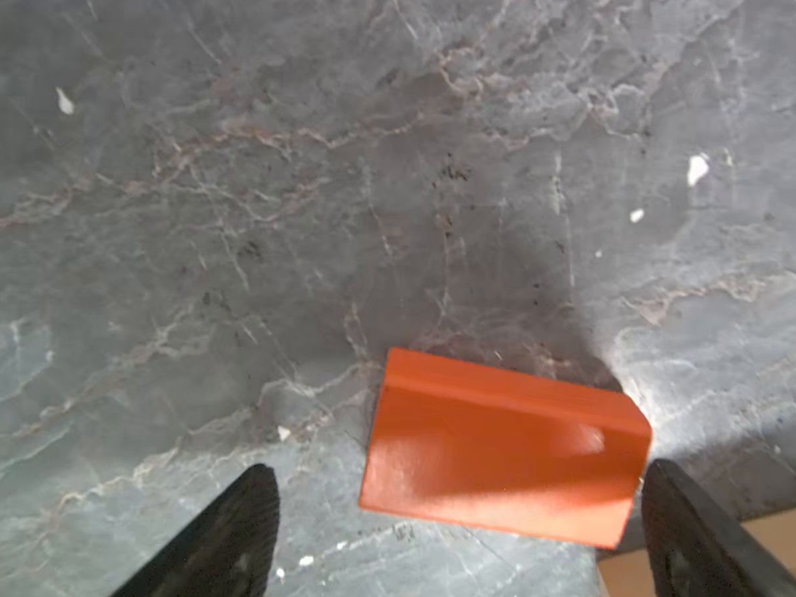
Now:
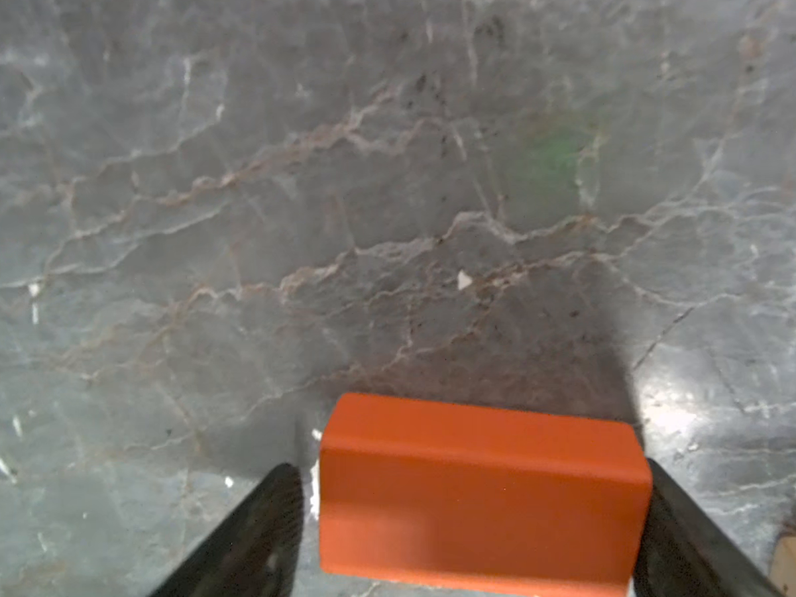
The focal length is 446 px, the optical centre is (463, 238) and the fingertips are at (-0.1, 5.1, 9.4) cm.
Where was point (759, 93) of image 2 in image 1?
[461, 248]
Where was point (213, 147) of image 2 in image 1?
[50, 383]
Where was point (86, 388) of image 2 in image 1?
out of view
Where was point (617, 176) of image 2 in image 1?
[377, 328]
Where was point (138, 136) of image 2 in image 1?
out of view
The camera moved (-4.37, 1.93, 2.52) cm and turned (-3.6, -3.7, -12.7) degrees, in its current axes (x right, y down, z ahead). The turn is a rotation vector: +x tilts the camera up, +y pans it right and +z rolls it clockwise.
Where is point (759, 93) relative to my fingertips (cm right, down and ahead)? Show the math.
Same point in image 1: (461, 248)
Lens distortion: small
With the camera's turn undone = (461, 248) rotated by (3.6, 3.7, 12.7) degrees = (491, 223)
Disparity in x = 491 − 759 = -268 px
Pixels from centre = 491 − 463 = 28 px
Depth = (focal length × move right − pixels from centre × move ahead) / disparity = (446 × (-4.37) − 28 × 2.52) / (-268) = (-1949.02 − 70.56) / (-268) = -2019.58 / (-268) = 7.5 cm
Right of the camera ≈ 5.0 cm
Down from the camera ≈ -2.3 cm
From the fingertips = (right, down, depth) − fingertips = (5.0, -2.3, 7.5) − (-0.1, 5.1, 9.4) = (5.1, -7.4, -1.9) cm
Would the fingertips close on that exact spot? no
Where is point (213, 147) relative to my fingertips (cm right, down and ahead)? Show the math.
Same point in image 1: (50, 383)
Lens distortion: small
With the camera's turn undone = (50, 383) rotated by (3.6, 3.7, 12.7) degrees = (88, 261)
Disparity in x = 88 − 213 = -125 px
Pixels from centre = 88 − 463 = -375 px
Depth = (focal length × move right − pixels from centre × move ahead) / disparity = (446 × (-4.37) − (-375) × 2.52) / (-125) = (-1949.02 − (-945)) / (-125) = -1004.02 / (-125) = 8.0 cm
Right of the camera = (x − centre x) × depth / focal length = (213 − 463) × 8.0 / 446 = -4.5 cm
Down from the camera = (y − centre y) × depth / focal length = (147 − 238) × 8.0 / 446 = -1.6 cm
From the fingertips = (right, down, depth) − fingertips = (-4.5, -1.6, 8.0) − (-0.1, 5.1, 9.4) = (-4.4, -6.7, -1.4) cm
Would the fingertips close on that exact spot? no
